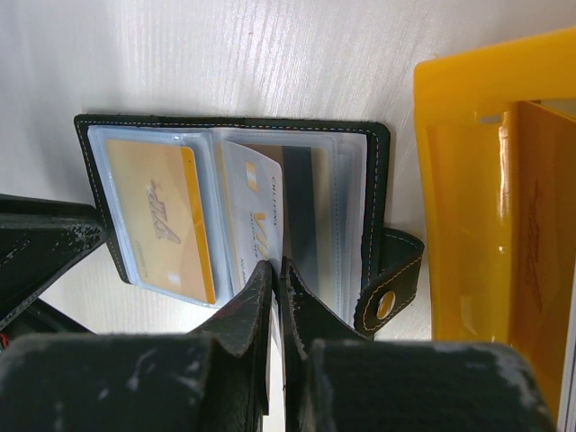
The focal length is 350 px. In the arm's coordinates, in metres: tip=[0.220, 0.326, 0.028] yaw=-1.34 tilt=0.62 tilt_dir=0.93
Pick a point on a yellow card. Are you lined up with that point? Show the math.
Yellow card: pixel (155, 177)
Spot straight below the gripper: (289, 255)
Gap right in the picture ~ -0.066 m
Gap up in the picture ~ 0.029 m
Picture right, in the arm's axes = (cos(yaw), sin(yaw)) = (cos(-1.34), sin(-1.34)) = (0.229, -0.973)
Picture up, in the arm's axes = (-sin(yaw), cos(yaw)) = (0.973, 0.229)
Move = gap right * picture right + gap up * picture up = -0.066 * (0.229, -0.973) + 0.029 * (0.973, 0.229) = (0.013, 0.071) m
Target = tip + move = (0.220, 0.326) + (0.013, 0.071) = (0.233, 0.397) m
Distance to move = sqrt(0.013**2 + 0.071**2) = 0.072 m
Lined up (within 0.02 m)? 0.072 >= 0.02, so no
